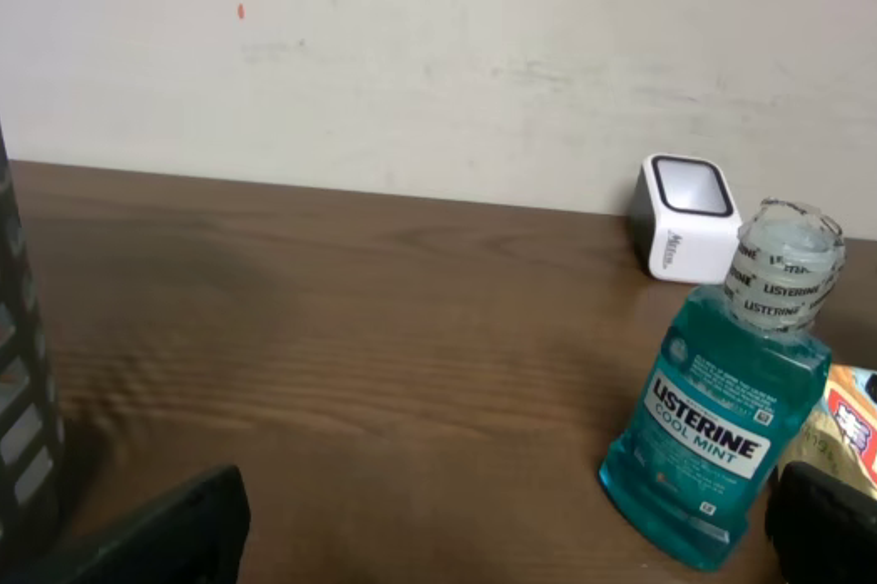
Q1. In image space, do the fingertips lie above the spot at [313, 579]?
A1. Yes.

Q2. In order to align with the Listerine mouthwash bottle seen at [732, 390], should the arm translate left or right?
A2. Right, as far as I can tell.

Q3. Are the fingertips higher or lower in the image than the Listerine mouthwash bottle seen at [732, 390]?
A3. In the image, the fingertips appear lower than the Listerine mouthwash bottle seen at [732, 390].

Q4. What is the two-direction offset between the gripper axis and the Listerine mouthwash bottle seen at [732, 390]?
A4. Move 9 cm right and 6 cm down.

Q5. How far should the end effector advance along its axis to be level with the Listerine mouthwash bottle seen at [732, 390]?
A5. 11 cm ahead.

